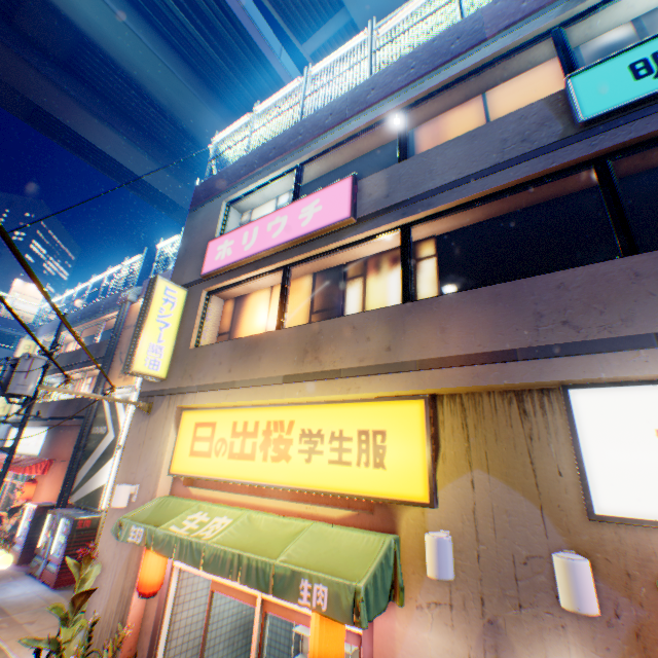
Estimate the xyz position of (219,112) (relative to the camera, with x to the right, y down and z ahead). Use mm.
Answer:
(-7031, -13896, 21125)

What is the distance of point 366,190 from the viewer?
257 inches

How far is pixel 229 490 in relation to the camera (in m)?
6.41

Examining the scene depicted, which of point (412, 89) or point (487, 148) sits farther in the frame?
point (412, 89)

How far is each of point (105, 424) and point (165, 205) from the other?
949 inches

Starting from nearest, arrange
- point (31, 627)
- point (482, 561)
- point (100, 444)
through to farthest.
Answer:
point (482, 561), point (31, 627), point (100, 444)

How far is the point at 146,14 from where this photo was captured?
17.5 metres

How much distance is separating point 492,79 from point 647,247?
14.4 ft

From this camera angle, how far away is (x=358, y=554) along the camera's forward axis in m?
4.03

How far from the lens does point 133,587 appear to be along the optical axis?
629 centimetres

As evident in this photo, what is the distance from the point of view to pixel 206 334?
8477 millimetres

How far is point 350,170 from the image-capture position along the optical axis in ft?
26.5

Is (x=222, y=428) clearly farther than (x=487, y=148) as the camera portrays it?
Yes

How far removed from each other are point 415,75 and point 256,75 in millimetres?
17935

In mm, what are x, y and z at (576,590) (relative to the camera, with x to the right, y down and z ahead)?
(2225, 2355, 2961)

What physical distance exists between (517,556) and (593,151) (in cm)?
511

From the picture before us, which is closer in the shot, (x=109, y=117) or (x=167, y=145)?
(x=109, y=117)

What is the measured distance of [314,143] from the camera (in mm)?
8148

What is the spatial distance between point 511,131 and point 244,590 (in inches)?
335

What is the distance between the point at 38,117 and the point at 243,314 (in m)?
28.3

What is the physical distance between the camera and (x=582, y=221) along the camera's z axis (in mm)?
4758

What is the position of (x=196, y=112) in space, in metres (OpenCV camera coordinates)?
(-8.31, -13.61, 20.69)

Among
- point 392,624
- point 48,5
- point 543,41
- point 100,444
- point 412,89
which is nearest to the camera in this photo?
point 392,624
